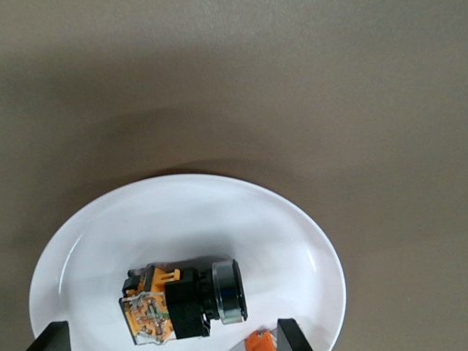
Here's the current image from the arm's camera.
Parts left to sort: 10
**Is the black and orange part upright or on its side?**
On its side

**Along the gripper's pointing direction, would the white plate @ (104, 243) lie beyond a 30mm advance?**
yes

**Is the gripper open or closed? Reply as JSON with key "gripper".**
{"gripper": "open"}

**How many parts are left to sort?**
10 parts

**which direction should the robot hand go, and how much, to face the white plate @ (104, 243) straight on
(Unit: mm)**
42 to the left, then 29 up

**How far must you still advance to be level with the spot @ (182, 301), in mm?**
24

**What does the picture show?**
A black and orange electrical-looking part with a silver ring lies on a white plate on a brownish surface, with dark gripper fingertips at the bottom edge.

